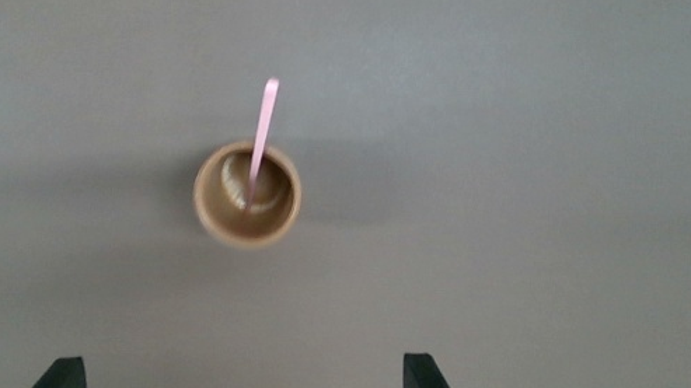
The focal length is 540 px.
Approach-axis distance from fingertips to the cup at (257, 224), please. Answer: roughly 309 millimeters
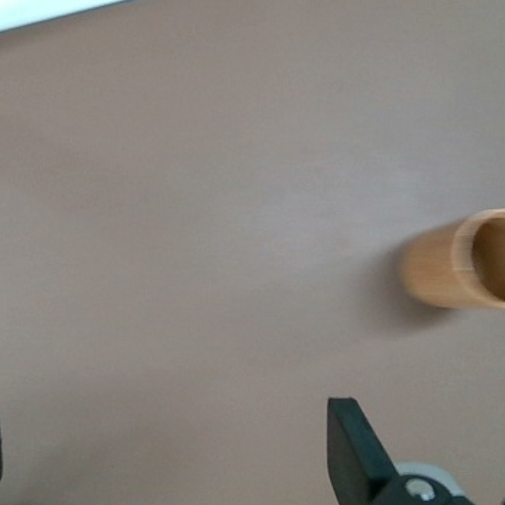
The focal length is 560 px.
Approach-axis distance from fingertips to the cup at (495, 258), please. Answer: roughly 331 millimeters
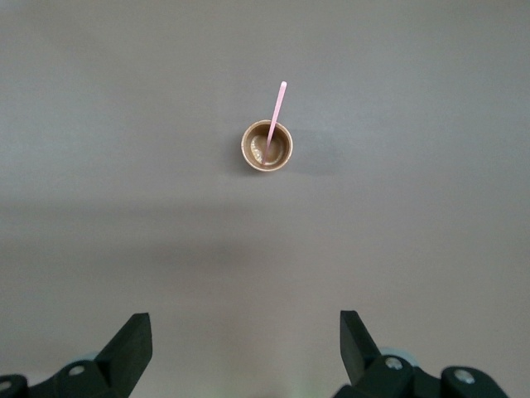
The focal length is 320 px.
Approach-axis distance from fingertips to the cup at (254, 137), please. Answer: roughly 419 millimeters
